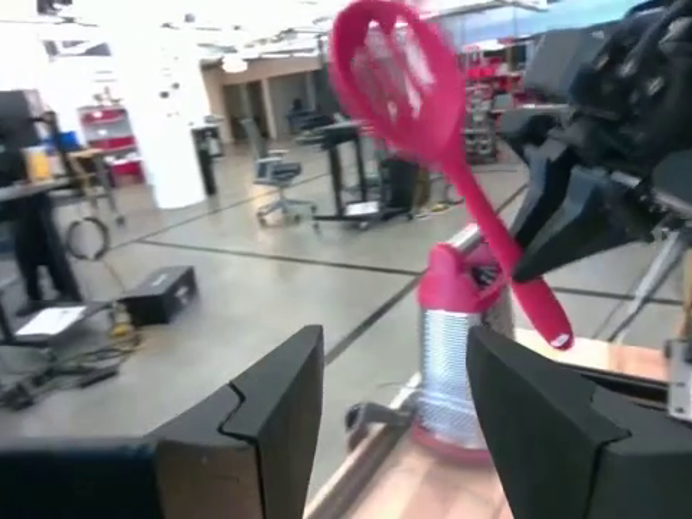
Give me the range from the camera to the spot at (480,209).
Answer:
0.275 metres
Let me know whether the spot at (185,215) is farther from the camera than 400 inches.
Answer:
No
